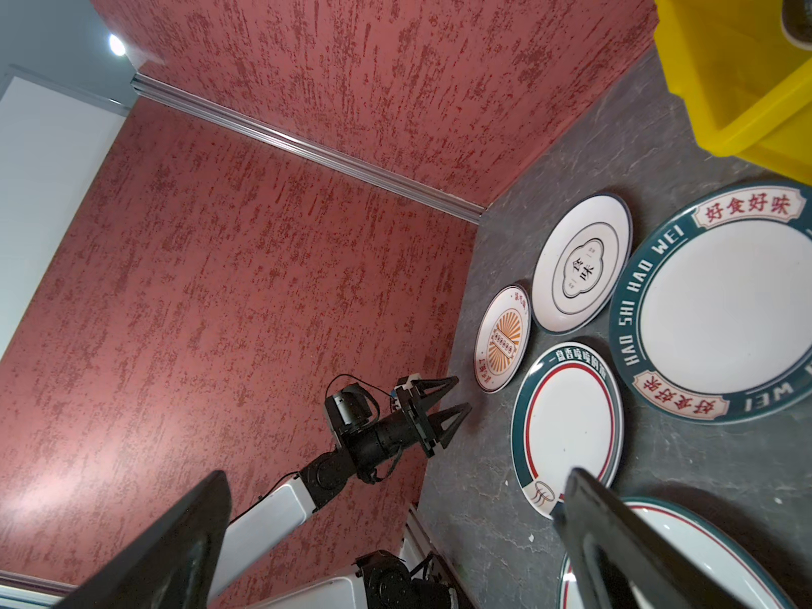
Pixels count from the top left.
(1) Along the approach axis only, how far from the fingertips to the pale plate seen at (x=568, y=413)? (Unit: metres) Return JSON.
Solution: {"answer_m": 0.233}
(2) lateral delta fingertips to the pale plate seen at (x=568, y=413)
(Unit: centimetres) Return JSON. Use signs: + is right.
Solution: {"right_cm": 20.9}
